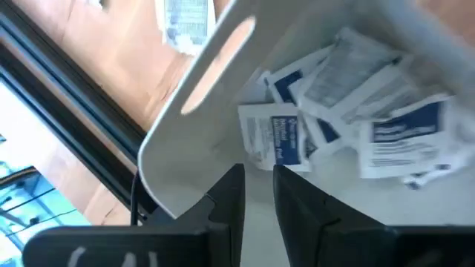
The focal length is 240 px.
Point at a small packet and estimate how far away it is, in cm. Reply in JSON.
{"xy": [358, 56], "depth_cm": 14.0}
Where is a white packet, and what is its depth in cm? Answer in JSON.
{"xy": [404, 141], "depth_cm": 14.3}
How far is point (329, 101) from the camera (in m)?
0.148
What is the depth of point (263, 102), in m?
0.171
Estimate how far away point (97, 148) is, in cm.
24.3
